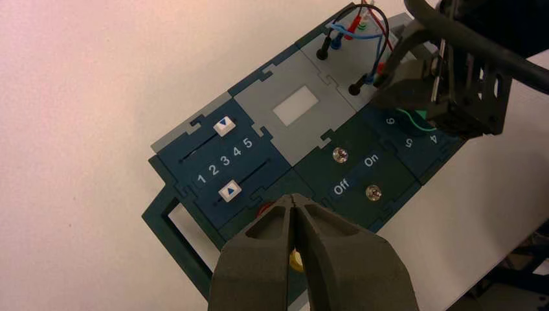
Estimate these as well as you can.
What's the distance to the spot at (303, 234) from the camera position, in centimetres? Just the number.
11.2
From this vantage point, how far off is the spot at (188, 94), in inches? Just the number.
15.3
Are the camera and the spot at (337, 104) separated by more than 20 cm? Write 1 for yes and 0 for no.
1
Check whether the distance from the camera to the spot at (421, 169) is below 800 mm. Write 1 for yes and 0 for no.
1
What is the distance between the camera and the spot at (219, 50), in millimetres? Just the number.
407
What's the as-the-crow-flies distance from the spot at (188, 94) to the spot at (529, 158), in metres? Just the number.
0.524
